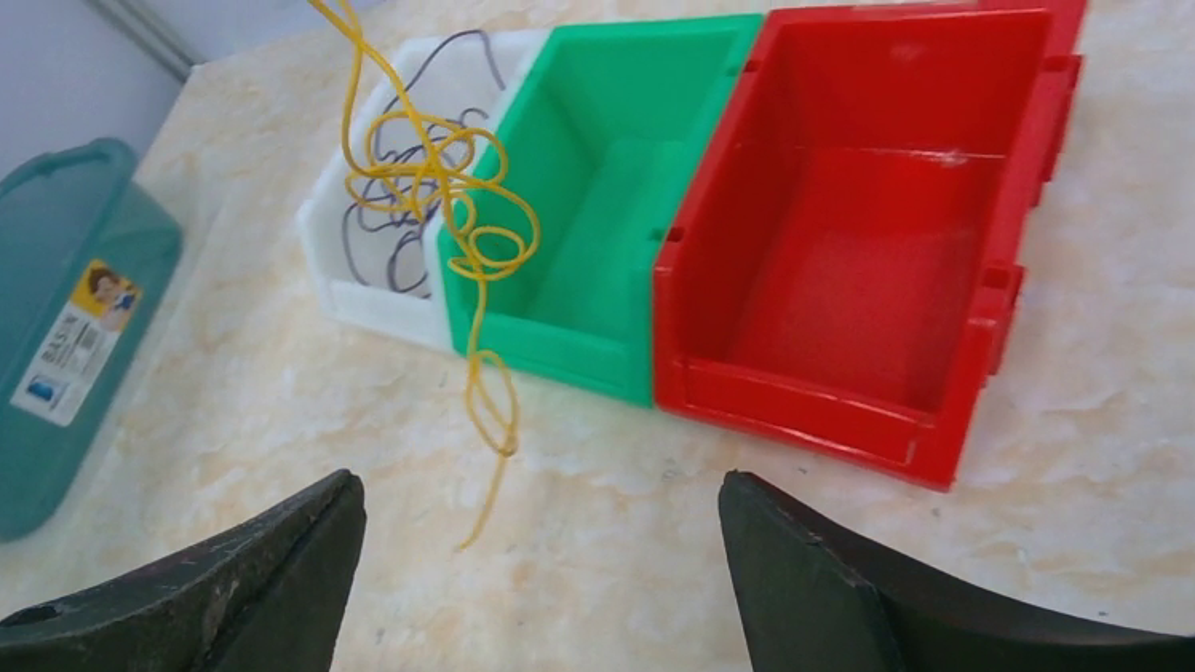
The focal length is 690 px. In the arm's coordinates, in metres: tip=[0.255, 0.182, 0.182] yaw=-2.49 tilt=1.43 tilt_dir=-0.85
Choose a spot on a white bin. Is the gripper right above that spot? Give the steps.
White bin: at (349, 272)
Spot straight below the gripper: (735, 632)
Offset right in the image: about -0.199 m
Offset up in the image: about 0.222 m
Image right, in the arm's axes = (cos(yaw), sin(yaw)) = (cos(-2.49), sin(-2.49)) = (-0.795, -0.606)
Image up, in the arm's axes = (-sin(yaw), cos(yaw)) = (0.606, -0.795)
Move = offset right * image right + offset up * image up = -0.199 * (-0.795, -0.606) + 0.222 * (0.606, -0.795) = (0.293, -0.056) m
Goal = tip + move = (0.255, 0.182) + (0.293, -0.056) = (0.548, 0.126) m
Length of the move = sqrt(0.293^2 + (-0.056)^2) = 0.298 m
Lined up (within 0.02 m)? 0.298 >= 0.02, so no
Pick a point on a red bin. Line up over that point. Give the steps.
Red bin: at (860, 208)
Spot straight below the gripper: (735, 632)
Offset right in the image: about 0.088 m
Offset up in the image: about 0.187 m
Image right, in the arm's axes = (cos(yaw), sin(yaw)) = (cos(-2.49), sin(-2.49)) = (-0.795, -0.606)
Image up, in the arm's axes = (-sin(yaw), cos(yaw)) = (0.606, -0.795)
Move = offset right * image right + offset up * image up = 0.088 * (-0.795, -0.606) + 0.187 * (0.606, -0.795) = (0.043, -0.202) m
Goal = tip + move = (0.255, 0.182) + (0.043, -0.202) = (0.298, -0.020) m
Length of the move = sqrt(0.043^2 + (-0.202)^2) = 0.207 m
Already lined up (within 0.02 m)? 0.207 >= 0.02, so no
